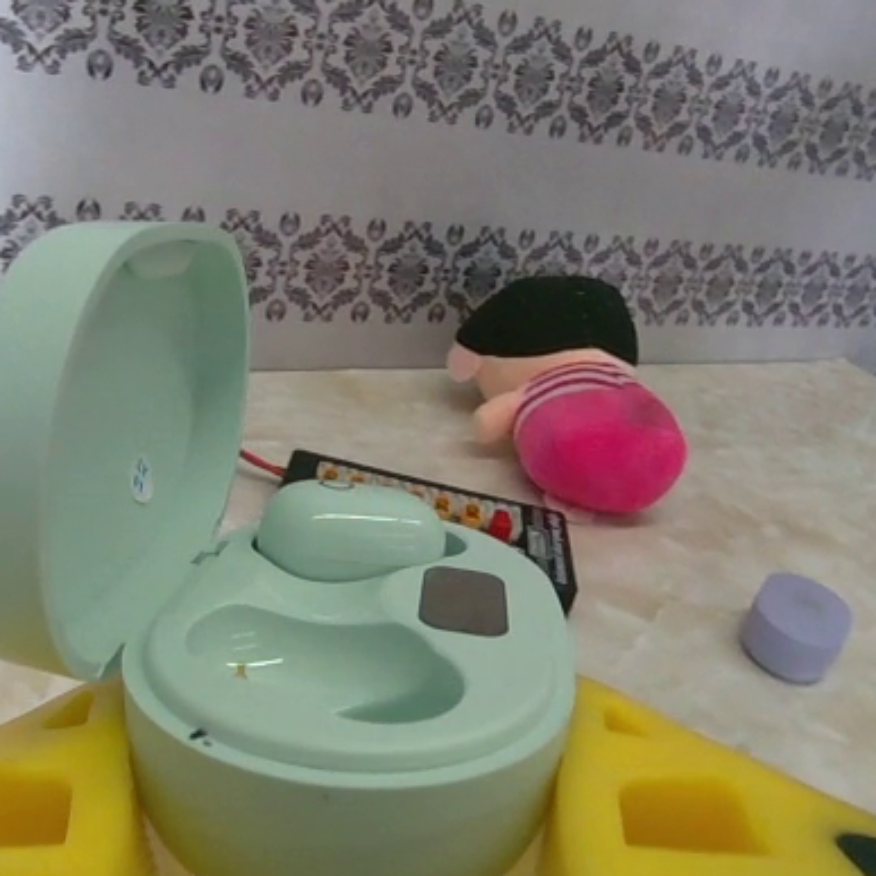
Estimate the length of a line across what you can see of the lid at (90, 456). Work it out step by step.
True size ≈ 3.7 cm
Edge pixels: (55, 671), (129, 225)
Size in pixels = √((129 − 55)² + (671 − 225)²) = 452 px
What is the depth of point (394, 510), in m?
0.097
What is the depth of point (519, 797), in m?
0.067
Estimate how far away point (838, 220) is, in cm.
74.8
